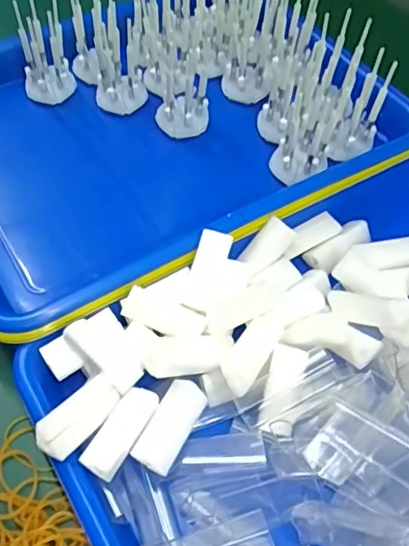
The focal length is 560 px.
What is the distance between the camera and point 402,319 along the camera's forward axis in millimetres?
294

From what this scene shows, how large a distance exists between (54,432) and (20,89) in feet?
0.961

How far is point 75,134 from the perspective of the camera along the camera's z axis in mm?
436

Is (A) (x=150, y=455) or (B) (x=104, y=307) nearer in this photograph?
(A) (x=150, y=455)

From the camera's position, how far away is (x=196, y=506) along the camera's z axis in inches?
10.94

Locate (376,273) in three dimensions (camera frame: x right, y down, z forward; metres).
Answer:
(0.105, 0.000, 0.357)

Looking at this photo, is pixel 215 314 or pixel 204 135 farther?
pixel 204 135

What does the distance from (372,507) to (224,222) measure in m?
0.170

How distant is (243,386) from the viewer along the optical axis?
283 millimetres

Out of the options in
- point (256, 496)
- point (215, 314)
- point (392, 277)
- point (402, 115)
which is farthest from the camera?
point (402, 115)

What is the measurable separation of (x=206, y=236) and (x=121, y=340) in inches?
3.02

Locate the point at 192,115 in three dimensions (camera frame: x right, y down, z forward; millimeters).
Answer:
(-9, -114, 410)

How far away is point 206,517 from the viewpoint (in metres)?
0.276

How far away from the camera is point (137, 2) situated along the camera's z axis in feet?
1.353

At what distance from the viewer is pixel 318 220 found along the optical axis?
14.87 inches

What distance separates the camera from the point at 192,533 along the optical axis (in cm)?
27.3

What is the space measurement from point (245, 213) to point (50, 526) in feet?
0.667

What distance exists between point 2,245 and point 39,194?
51mm

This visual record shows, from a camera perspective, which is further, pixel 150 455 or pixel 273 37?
pixel 273 37

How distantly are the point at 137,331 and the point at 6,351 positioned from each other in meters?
0.085

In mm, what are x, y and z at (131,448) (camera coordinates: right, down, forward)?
(-36, 87, 277)

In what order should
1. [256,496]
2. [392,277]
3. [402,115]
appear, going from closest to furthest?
[256,496] → [392,277] → [402,115]

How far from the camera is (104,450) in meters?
0.274
